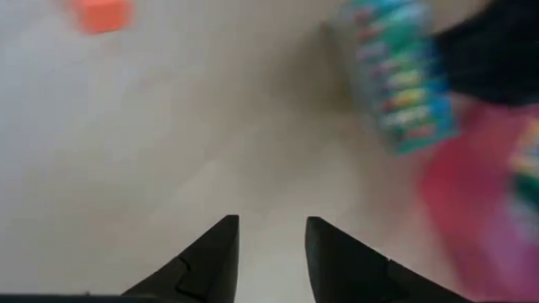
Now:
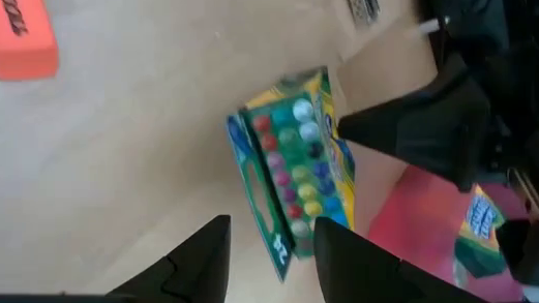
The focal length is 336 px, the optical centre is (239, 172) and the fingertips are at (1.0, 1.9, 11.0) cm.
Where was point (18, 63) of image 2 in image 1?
[98, 15]
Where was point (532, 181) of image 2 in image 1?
out of view
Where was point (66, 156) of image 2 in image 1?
[140, 93]
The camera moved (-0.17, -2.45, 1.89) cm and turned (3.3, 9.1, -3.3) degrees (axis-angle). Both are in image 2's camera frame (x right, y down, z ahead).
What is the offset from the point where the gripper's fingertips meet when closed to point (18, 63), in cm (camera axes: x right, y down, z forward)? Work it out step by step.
Same point in image 1: (98, 15)
Lens distortion: small
With the camera's turn undone = (98, 15) rotated by (-3.3, -9.1, 3.3) degrees = (45, 17)
Parallax in y = 17 − 63 = -46 px
Pixels from centre = 17 − 172 = -155 px
Depth = (focal length × move down − pixels from centre × move ahead) ÷ parallax = (336 × (-2.45) − (-155) × 1.89) ÷ (-46) = (-823.2 − (-292.95)) ÷ (-46) = -530.25 ÷ (-46) = 11.5 cm
Right of the camera ≈ -7.7 cm
Down from the camera ≈ -3.8 cm
Offset = (right, down, depth) − fingertips = (-7.7, -3.8, 11.5) − (1.0, 1.9, 11.0) = (-8.7, -5.7, 0.5) cm
If I closed now, would that point be between the fingertips? no
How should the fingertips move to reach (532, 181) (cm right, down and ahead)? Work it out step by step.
Same point in image 1: out of view, so can't triangulate
Depth ≈ 14.5 cm
Right of the camera ≈ 12.8 cm
Down from the camera ≈ 0.4 cm
Offset = (right, down, depth) − fingertips = (12.8, 0.4, 14.5) − (1.0, 1.9, 11.0) = (11.8, -1.5, 3.5) cm
If I closed now, would that point be between the fingertips? no
